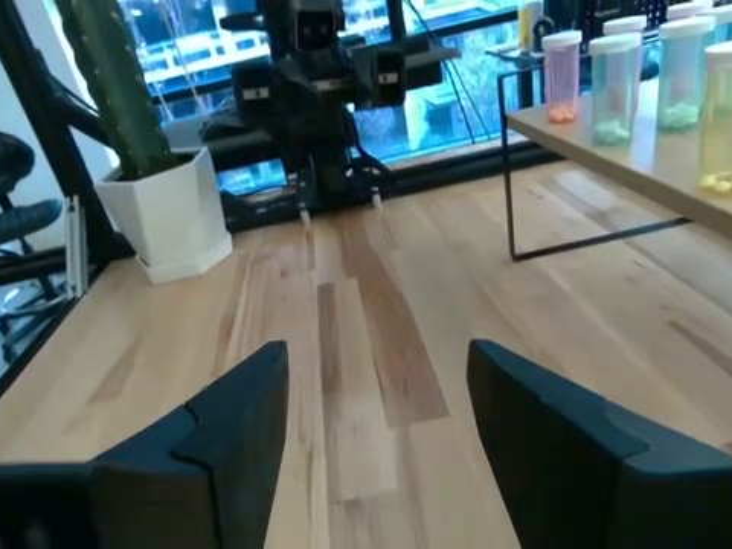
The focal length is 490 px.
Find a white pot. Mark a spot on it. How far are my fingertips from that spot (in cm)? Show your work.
Where the fingertips would meet: pixel (386, 358), depth ~ 10.9 cm
White pot: pixel (165, 212), depth ~ 58.9 cm
Ahead = object depth - fingertip depth = 58.9 - 10.9 = 48.0 cm
Right of the fingertips ~ -21.8 cm
Down from the fingertips ~ -9.3 cm
Straight-line distance = sqrt(ahead**2 + right**2 + down**2) = sqrt(48.0**2 + (-21.8)**2 + (-9.3)**2) = 53.5 cm
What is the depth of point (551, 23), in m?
2.318
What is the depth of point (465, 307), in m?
0.447
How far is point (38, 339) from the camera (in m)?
0.569
